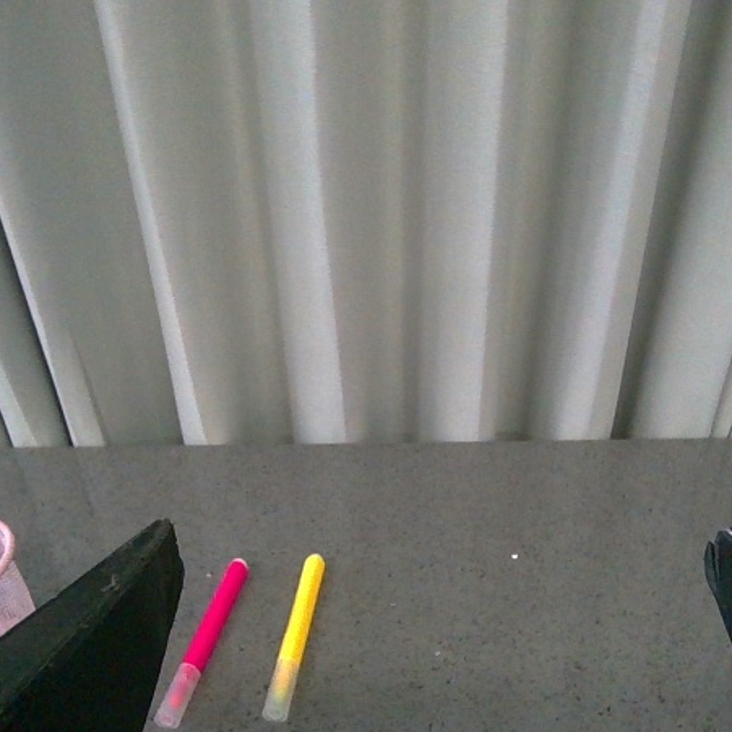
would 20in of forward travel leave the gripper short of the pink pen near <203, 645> No
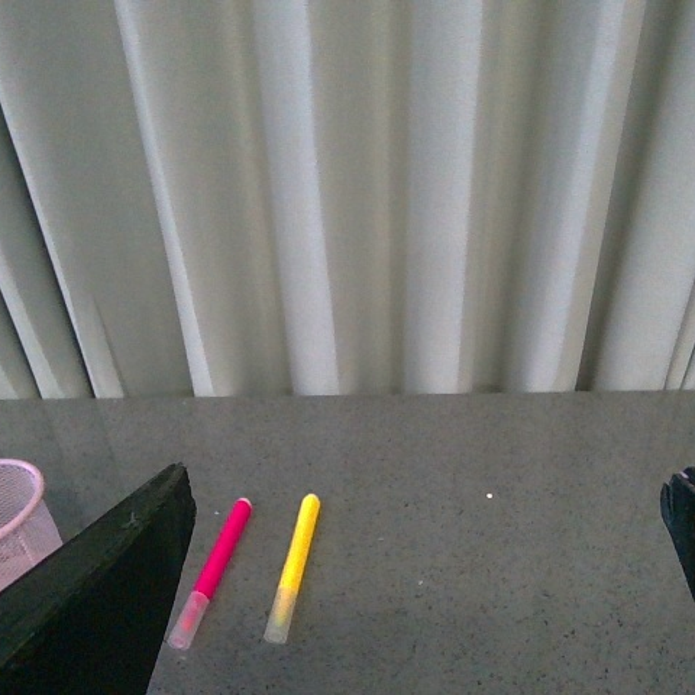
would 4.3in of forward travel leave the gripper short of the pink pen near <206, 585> Yes
